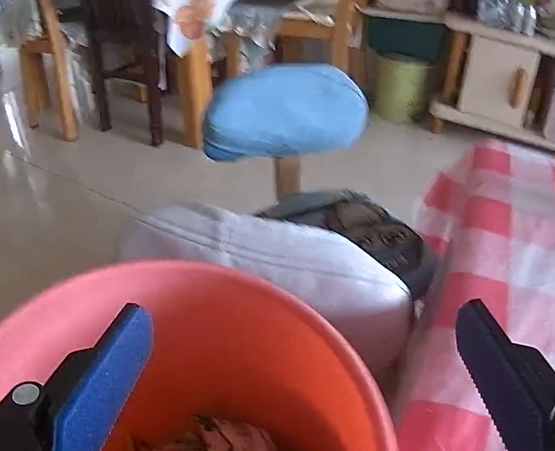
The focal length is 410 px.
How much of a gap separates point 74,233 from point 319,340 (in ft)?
3.435

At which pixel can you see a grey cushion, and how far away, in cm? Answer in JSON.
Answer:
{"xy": [279, 261], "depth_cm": 28.7}

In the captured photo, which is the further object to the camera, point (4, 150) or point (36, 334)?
point (4, 150)

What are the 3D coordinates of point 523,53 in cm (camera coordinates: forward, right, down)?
(106.6, 79.9, -55.4)

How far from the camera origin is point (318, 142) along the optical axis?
0.598 metres

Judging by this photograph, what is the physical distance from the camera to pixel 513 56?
1.088 metres

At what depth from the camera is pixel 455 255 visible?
0.978ft

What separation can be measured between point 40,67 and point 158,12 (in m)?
0.855

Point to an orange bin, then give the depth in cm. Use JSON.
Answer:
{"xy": [239, 354], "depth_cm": 22.4}

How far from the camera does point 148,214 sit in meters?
0.316

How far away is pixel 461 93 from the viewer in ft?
4.152

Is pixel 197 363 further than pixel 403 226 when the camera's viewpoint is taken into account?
No

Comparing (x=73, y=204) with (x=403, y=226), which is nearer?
(x=403, y=226)

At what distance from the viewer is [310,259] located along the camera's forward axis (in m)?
0.284

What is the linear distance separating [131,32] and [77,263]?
74.1 centimetres

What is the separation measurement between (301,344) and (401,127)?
141.9cm

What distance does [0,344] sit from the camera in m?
0.174

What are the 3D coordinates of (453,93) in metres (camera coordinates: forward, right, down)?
(1.305, 0.626, -0.469)

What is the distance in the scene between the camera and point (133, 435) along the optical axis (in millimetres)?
248

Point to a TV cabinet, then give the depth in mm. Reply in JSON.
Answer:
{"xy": [531, 67], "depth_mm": 1076}
